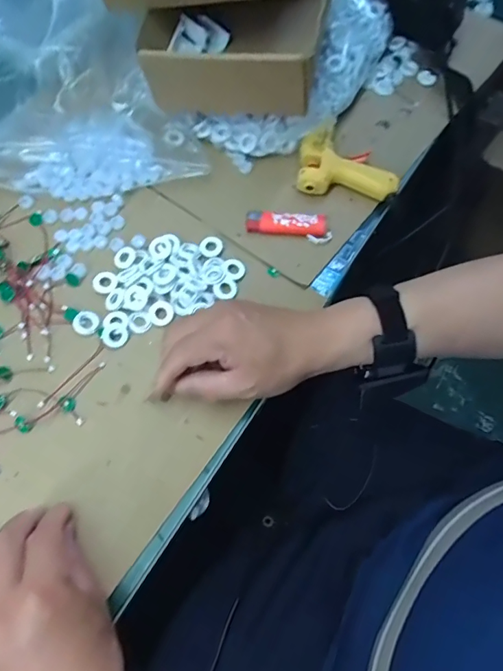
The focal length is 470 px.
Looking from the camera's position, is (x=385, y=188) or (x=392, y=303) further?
(x=385, y=188)

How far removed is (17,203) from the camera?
1.604 ft

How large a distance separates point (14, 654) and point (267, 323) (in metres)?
0.271

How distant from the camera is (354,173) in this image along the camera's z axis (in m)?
0.493

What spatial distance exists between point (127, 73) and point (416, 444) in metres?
0.520

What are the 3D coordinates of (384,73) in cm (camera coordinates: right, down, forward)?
(16.5, -32.6, 57.8)

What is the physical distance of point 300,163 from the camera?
506 millimetres

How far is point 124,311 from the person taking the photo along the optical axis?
0.439 meters

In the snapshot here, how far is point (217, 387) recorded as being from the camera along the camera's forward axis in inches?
15.04

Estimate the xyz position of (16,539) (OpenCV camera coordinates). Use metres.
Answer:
(-0.161, 0.139, 0.317)

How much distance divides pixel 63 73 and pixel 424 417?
1.892 feet

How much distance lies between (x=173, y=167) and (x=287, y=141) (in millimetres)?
129

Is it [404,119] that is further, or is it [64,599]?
[404,119]

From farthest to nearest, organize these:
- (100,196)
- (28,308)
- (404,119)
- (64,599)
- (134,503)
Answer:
(404,119) > (100,196) > (28,308) > (134,503) > (64,599)

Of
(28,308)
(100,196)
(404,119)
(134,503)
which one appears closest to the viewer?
(134,503)

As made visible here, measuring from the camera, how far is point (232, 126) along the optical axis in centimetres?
51.6

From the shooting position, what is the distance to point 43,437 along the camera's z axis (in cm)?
39.5

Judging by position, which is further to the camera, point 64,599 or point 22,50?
point 22,50

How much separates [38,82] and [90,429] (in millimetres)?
406

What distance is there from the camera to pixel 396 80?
585 mm

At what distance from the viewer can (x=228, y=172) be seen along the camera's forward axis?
0.520 m

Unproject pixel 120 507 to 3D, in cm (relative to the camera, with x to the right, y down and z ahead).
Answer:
(-10.6, 13.9, 37.7)

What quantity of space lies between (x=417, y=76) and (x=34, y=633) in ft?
2.222
